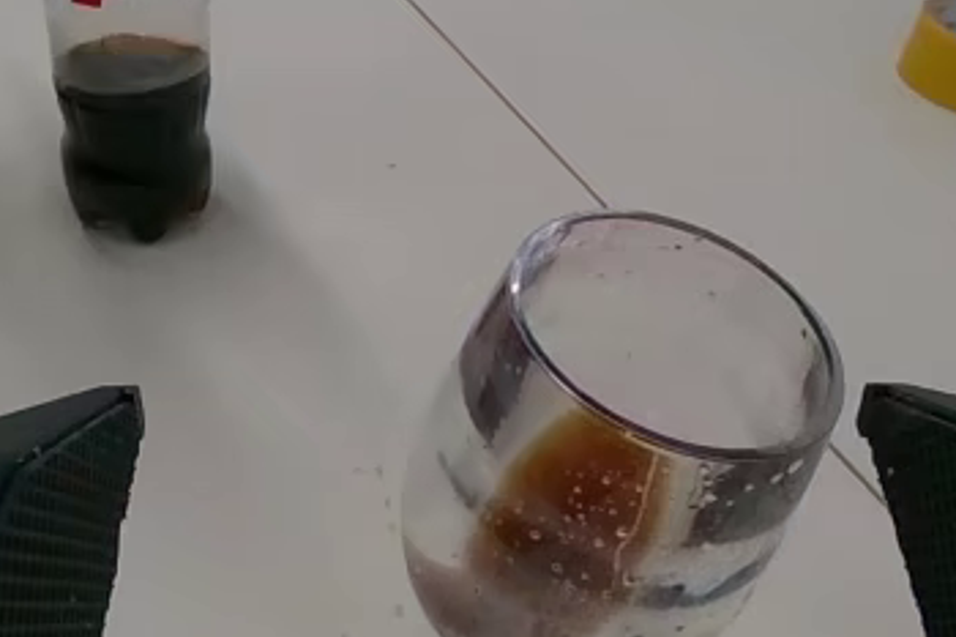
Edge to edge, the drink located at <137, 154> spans 5.4 centimeters.
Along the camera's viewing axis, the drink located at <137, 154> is 40.5 centimeters out.
